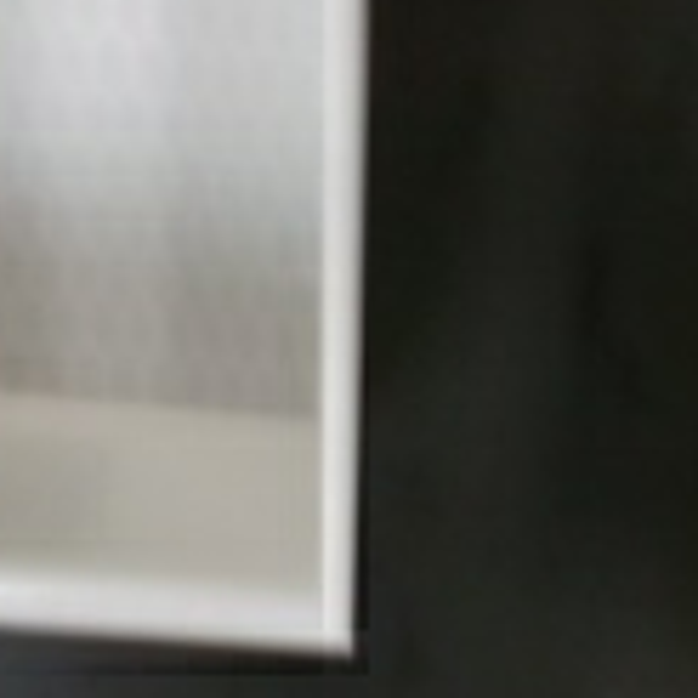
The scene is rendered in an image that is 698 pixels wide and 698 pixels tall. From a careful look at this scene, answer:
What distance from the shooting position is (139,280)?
16.6cm

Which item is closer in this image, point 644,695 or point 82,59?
point 82,59

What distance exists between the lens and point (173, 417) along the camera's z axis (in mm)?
170

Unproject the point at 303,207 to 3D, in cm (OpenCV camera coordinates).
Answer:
(-0.8, -1.4, 16.3)

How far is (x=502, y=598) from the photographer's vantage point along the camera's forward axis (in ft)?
0.59

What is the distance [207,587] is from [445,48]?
0.220 feet

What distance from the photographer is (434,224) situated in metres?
0.17

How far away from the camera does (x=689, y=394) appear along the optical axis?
0.564 feet

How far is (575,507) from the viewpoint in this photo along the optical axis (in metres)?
0.18

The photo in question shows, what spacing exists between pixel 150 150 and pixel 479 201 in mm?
60

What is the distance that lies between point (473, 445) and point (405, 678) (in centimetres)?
3.2

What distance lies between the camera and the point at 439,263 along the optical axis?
0.17 metres

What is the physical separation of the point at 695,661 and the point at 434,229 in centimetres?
7.6

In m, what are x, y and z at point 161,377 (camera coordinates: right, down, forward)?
(-0.035, 0.003, 0.170)

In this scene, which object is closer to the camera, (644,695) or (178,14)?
(178,14)

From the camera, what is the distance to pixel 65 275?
6.54 inches

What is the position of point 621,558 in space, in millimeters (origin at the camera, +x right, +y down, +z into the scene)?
(55, 24, 178)

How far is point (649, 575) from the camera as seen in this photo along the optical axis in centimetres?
17.9

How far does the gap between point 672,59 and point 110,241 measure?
10.3 centimetres

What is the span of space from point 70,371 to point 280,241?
1.66 inches
